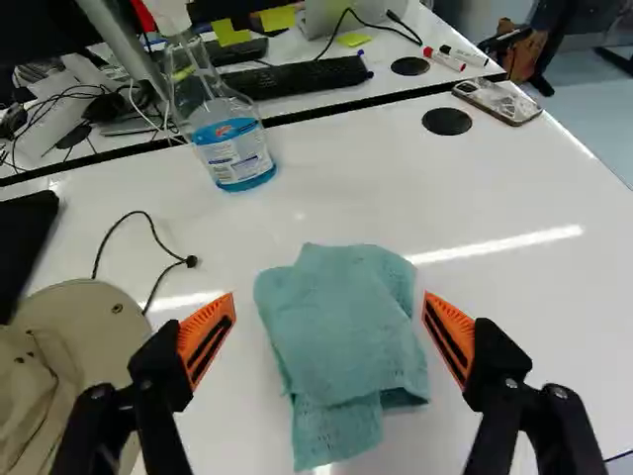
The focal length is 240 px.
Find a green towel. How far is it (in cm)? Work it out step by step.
Location: (342, 326)
Edge pixels: (325, 245), (373, 446)
Apparent span = sqrt((373 - 325)^2 + (446 - 245)^2) = 207 px
Actual span: about 19.9 cm
Depth = focal length * actual span / apparent span = 240 * 19.9 / 207 = 23.1 cm
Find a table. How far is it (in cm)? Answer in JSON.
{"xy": [515, 326], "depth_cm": 26.1}
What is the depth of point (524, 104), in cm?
44.5
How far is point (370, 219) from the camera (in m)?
0.356
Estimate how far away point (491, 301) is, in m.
0.277
